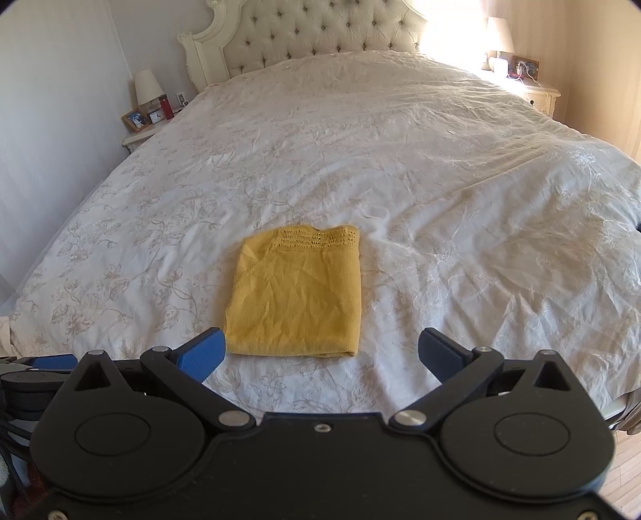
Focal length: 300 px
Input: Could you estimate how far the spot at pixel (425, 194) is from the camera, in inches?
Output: 23.3
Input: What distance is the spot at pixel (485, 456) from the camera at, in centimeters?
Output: 4.0
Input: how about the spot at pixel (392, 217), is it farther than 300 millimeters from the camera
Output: yes
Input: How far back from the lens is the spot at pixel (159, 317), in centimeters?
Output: 46.6
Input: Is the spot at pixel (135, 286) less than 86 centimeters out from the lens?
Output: yes
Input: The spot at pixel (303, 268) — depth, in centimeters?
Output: 49.0
